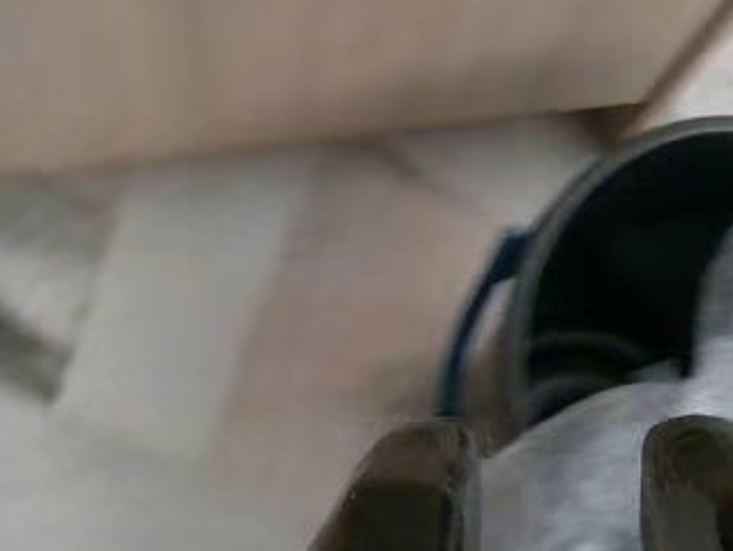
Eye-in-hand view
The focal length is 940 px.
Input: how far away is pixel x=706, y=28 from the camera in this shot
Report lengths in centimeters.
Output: approx. 59.8 cm
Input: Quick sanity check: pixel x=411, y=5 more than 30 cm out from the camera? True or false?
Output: true
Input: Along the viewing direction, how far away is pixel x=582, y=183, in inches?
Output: approx. 17.5 in
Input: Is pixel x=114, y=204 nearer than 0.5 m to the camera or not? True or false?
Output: false
